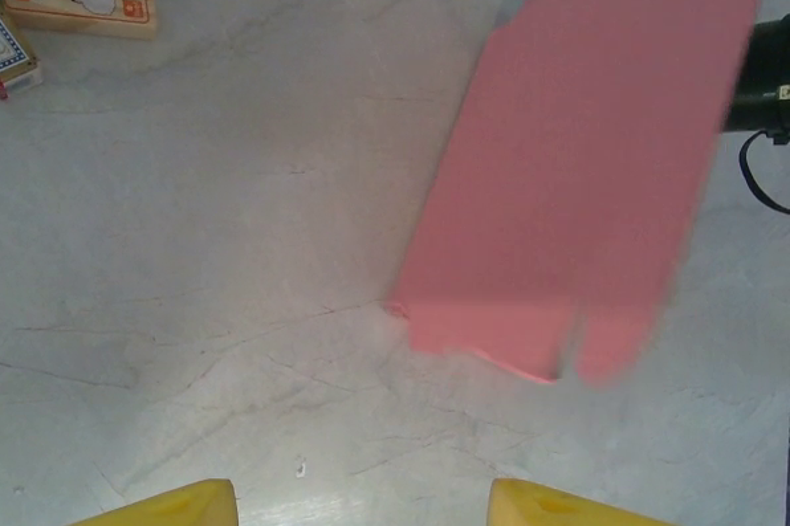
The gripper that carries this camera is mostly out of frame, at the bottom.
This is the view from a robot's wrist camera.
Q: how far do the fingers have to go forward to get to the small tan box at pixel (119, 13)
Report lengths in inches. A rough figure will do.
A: 8 inches
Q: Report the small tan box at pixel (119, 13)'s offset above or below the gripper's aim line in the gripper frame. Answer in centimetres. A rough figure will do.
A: up: 9 centimetres
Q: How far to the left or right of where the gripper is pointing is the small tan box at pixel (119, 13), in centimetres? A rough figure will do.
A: left: 11 centimetres
